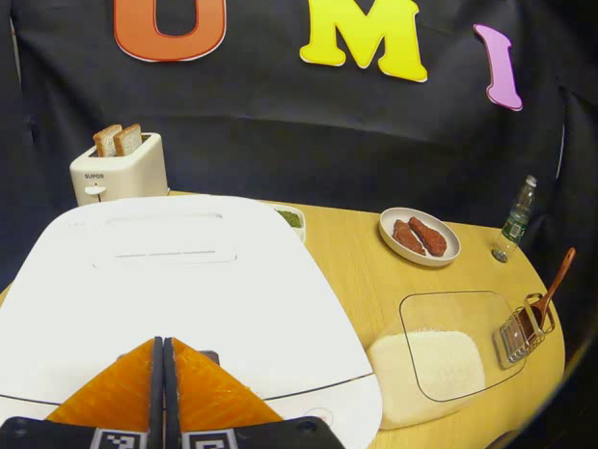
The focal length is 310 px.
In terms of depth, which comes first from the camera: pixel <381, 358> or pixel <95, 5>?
pixel <381, 358>
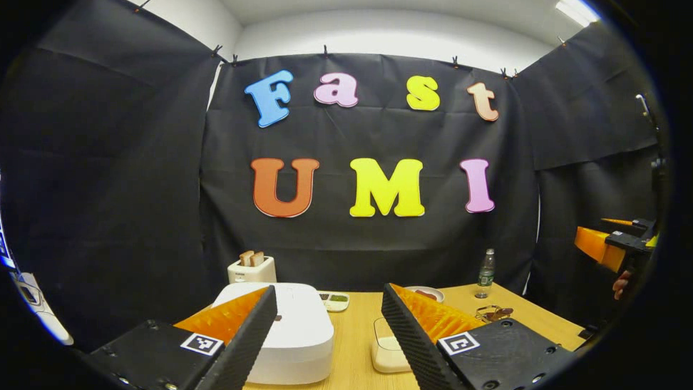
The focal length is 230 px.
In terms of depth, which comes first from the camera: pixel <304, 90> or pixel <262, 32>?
pixel <304, 90>
